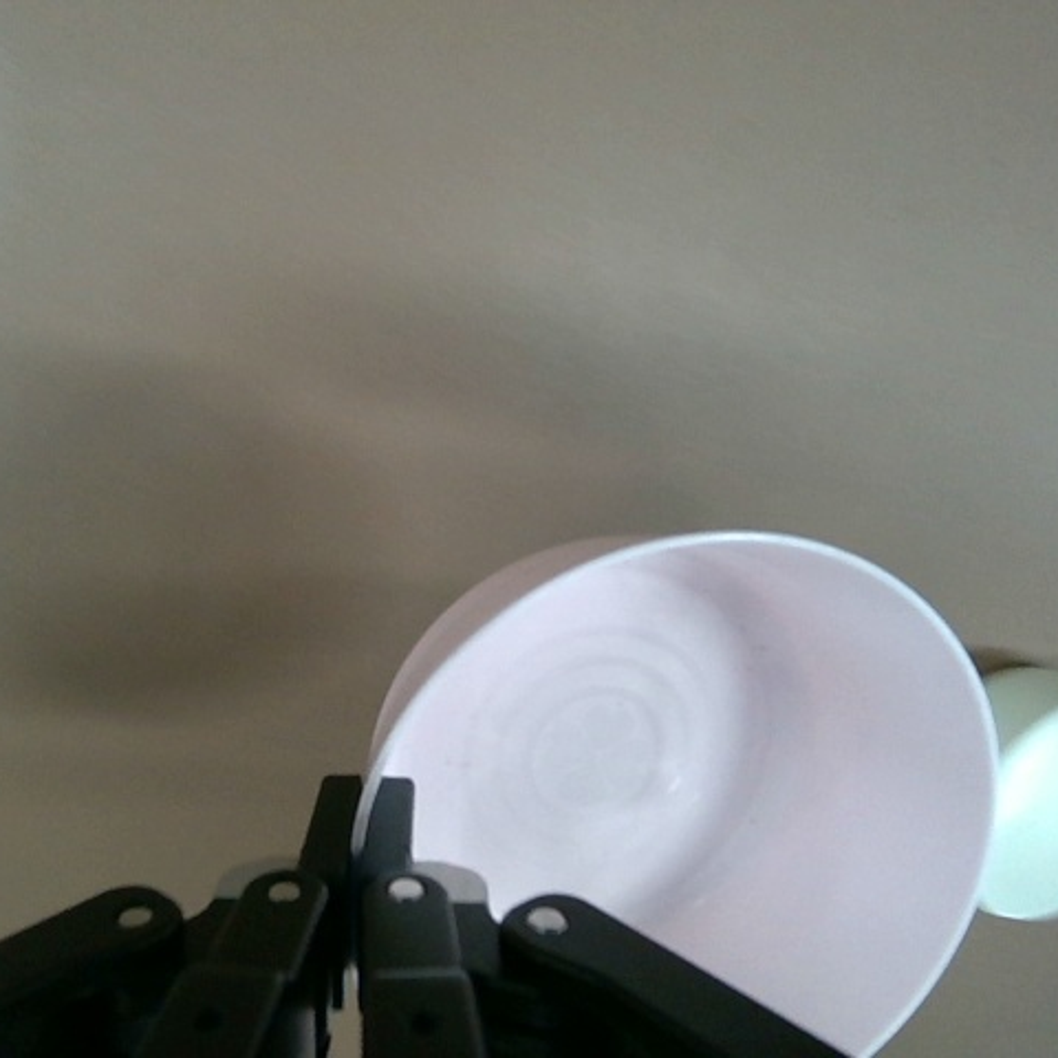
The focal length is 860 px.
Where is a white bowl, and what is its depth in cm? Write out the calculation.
Position in the image: (1052, 794)
Opposite edges: (1046, 668), (1046, 920)
Size in pixels = 920 - 668 = 252 px
Physical size ~ 11.2 cm
Distance = focal length * physical size / size in pixels = 860 * 11.2 / 252 = 38.2 cm
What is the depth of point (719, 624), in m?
0.183
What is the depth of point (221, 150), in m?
0.245
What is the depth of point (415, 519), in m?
0.295
